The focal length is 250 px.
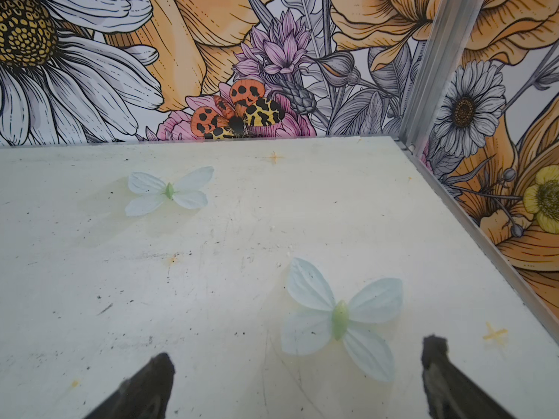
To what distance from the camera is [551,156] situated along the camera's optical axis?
24.0cm

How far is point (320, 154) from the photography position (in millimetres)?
368

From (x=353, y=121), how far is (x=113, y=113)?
1.275 feet

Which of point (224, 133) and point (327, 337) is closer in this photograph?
point (327, 337)

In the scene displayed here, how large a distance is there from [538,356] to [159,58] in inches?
20.26

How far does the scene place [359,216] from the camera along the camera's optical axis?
0.917 feet

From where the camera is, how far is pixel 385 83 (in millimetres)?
408

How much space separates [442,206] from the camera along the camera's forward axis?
0.290 meters

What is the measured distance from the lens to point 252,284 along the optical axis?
223 millimetres

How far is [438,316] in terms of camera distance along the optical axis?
0.197 metres

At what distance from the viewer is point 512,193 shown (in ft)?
0.930

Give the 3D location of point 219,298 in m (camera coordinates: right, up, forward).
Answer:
(-0.049, -0.071, 0.215)

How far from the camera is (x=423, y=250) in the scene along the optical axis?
9.62 inches

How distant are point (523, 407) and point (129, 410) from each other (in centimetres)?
23.4

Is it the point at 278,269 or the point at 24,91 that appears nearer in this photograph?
the point at 278,269

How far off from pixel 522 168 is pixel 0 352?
1.647ft

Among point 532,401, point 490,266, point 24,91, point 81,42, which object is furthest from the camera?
point 24,91

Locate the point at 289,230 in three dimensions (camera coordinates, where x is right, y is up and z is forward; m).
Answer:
(0.011, -0.021, 0.267)

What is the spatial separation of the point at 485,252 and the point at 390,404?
7.15 inches

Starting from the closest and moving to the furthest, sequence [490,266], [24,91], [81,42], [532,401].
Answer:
[532,401], [490,266], [81,42], [24,91]

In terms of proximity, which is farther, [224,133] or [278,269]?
[224,133]

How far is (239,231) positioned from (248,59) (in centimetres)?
25.2

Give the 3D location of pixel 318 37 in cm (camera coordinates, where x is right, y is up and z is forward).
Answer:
(5.7, 22.9, 36.5)
